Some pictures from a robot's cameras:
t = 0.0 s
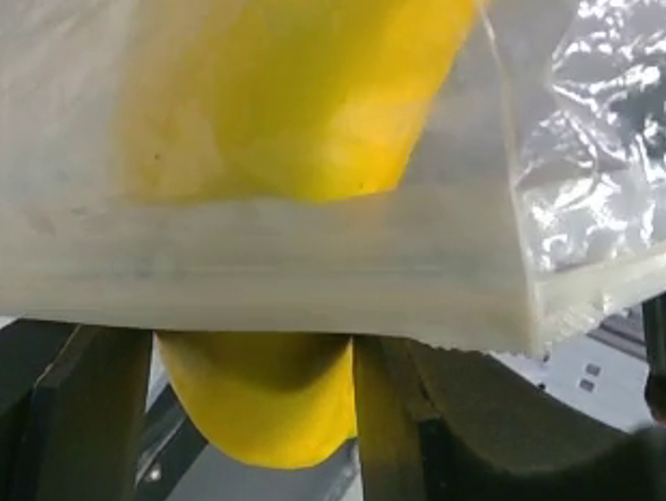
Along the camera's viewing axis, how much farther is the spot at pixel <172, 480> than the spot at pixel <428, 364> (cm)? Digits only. 47.8
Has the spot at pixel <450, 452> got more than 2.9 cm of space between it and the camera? Yep.
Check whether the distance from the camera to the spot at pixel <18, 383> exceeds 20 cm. Nope.
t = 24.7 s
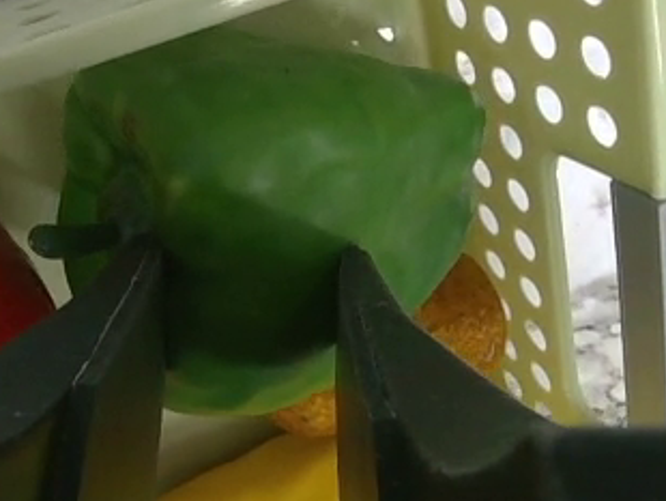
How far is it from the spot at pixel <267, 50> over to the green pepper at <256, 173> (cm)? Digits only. 2.9
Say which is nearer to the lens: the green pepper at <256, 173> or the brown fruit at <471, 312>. green pepper
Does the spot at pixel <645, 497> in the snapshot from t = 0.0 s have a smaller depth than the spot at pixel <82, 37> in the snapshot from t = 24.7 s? Yep.
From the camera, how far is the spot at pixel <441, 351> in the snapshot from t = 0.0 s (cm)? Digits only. 9.8
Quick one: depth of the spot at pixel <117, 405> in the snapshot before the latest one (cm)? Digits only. 11.1
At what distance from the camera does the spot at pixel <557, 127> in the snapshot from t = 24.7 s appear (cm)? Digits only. 17.7
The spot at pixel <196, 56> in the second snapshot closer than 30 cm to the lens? Yep.
